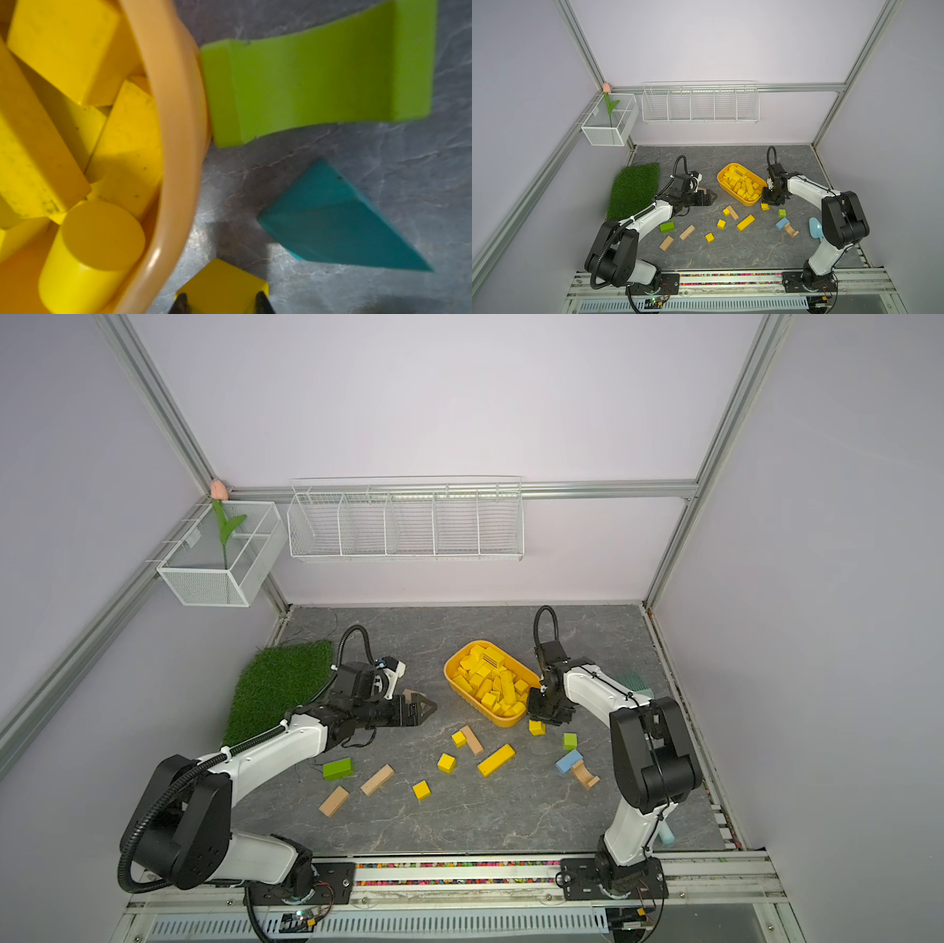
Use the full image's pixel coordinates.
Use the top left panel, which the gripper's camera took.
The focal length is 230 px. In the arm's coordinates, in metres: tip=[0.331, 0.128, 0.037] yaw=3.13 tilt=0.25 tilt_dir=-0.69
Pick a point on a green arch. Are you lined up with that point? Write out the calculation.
Green arch: at (316, 70)
Where the gripper would land: (219, 308)
Gap right in the image: about 0.029 m
Gap up in the image: about 0.085 m
Image right, in the arm's axes = (cos(yaw), sin(yaw)) = (cos(3.13), sin(3.13)) = (-1.000, 0.012)
Image up, in the arm's axes = (-sin(yaw), cos(yaw)) = (-0.012, -1.000)
Move = gap right * image right + gap up * image up = 0.029 * (-1.000, 0.012) + 0.085 * (-0.012, -1.000) = (-0.030, -0.085) m
Target = tip + move = (0.331, 0.128) + (-0.030, -0.085) = (0.301, 0.043) m
Distance to move = sqrt((-0.030)^2 + (-0.085)^2) = 0.090 m
Lined up (within 0.02 m)? 0.090 >= 0.02, so no
